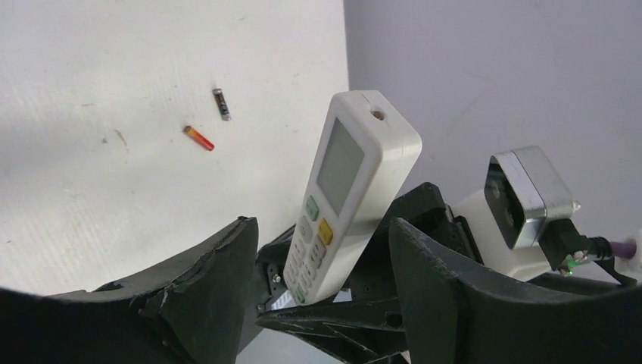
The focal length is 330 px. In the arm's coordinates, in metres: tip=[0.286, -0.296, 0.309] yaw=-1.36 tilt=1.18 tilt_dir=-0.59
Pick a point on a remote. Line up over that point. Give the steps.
Remote: pixel (369, 149)
Going straight down, the gripper lands at: (322, 225)
Offset right in the picture ≈ -0.019 m (as if seen from straight overhead; perspective puts the point's pixel right of the landing spot)
Offset up in the picture ≈ 0.037 m
Picture right, in the arm's axes = (cos(yaw), sin(yaw)) = (cos(-1.36), sin(-1.36)) = (0.209, -0.978)
Picture up, in the arm's axes = (-sin(yaw), cos(yaw)) = (0.978, 0.209)
Move = offset right · picture right + offset up · picture up = -0.019 · (0.209, -0.978) + 0.037 · (0.978, 0.209) = (0.032, 0.026) m
Target = tip + move = (0.286, -0.296) + (0.032, 0.026) = (0.318, -0.270) m
Distance to move = √(0.032² + 0.026²) = 0.041 m
Lined up to begin with (within 0.02 m)? 0.041 ≥ 0.02, so no
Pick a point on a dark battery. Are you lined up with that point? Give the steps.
Dark battery: pixel (217, 91)
Going straight down, the gripper lands at: (322, 225)
Offset right in the picture ≈ 0.184 m (as if seen from straight overhead; perspective puts the point's pixel left of the landing spot)
Offset up in the picture ≈ 0.090 m
Picture right, in the arm's axes = (cos(yaw), sin(yaw)) = (cos(-1.36), sin(-1.36)) = (0.209, -0.978)
Picture up, in the arm's axes = (-sin(yaw), cos(yaw)) = (0.978, 0.209)
Move = offset right · picture right + offset up · picture up = 0.184 · (0.209, -0.978) + 0.090 · (0.978, 0.209) = (0.126, -0.161) m
Target = tip + move = (0.286, -0.296) + (0.126, -0.161) = (0.412, -0.457) m
Distance to move = √(0.126² + (-0.161)²) = 0.204 m
Lined up (within 0.02 m)? 0.204 ≥ 0.02, so no
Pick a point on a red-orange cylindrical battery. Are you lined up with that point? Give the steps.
Red-orange cylindrical battery: pixel (190, 130)
Going straight down, the gripper lands at: (322, 225)
Offset right in the picture ≈ 0.140 m (as if seen from straight overhead; perspective puts the point's pixel left of the landing spot)
Offset up in the picture ≈ 0.040 m
Picture right, in the arm's axes = (cos(yaw), sin(yaw)) = (cos(-1.36), sin(-1.36)) = (0.209, -0.978)
Picture up, in the arm's axes = (-sin(yaw), cos(yaw)) = (0.978, 0.209)
Move = offset right · picture right + offset up · picture up = 0.140 · (0.209, -0.978) + 0.040 · (0.978, 0.209) = (0.068, -0.129) m
Target = tip + move = (0.286, -0.296) + (0.068, -0.129) = (0.354, -0.425) m
Distance to move = √(0.068² + (-0.129)²) = 0.146 m
Lined up (within 0.02 m)? 0.146 ≥ 0.02, so no
